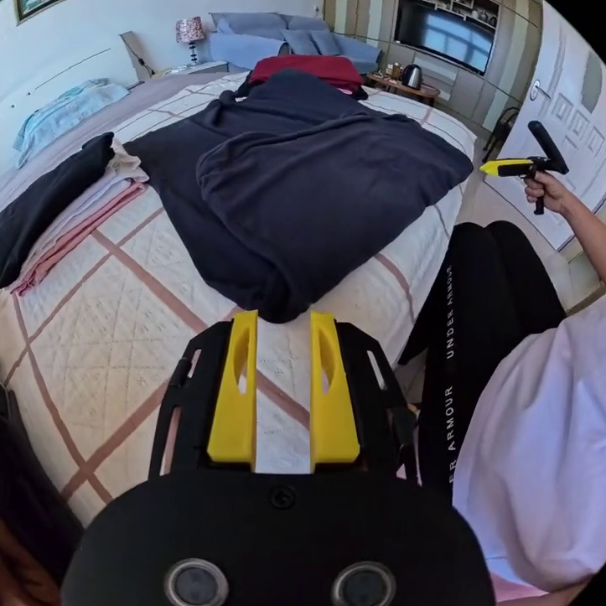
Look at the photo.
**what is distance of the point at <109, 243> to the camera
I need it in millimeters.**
Around 236 millimeters

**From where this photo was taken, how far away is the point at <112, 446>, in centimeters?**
Around 13.2 centimeters

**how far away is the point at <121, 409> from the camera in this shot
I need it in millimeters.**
Around 149 millimeters

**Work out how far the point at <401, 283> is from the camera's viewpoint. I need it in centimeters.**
Around 25.4 centimeters

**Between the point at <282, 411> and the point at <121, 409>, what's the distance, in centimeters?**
Around 14.2 centimeters

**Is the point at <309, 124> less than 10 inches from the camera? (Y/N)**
N

